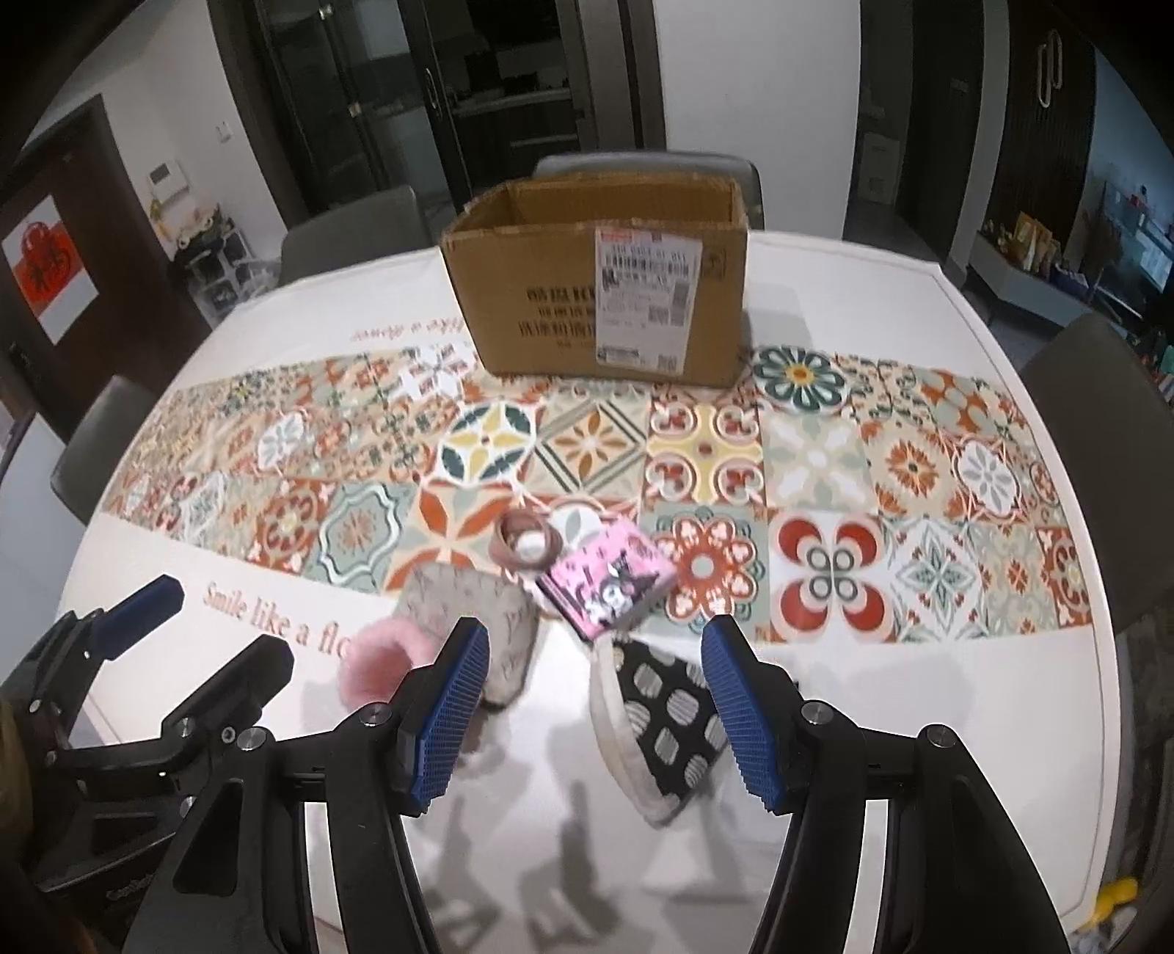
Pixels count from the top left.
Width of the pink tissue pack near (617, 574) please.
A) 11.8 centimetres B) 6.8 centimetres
B
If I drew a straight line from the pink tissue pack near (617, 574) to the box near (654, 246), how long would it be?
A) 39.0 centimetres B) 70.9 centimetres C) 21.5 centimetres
C
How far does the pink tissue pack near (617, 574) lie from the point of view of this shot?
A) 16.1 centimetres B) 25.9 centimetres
B
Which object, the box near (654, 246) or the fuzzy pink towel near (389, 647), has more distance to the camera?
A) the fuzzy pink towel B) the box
B
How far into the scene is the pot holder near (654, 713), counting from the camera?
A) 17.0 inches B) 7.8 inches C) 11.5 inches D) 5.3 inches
B
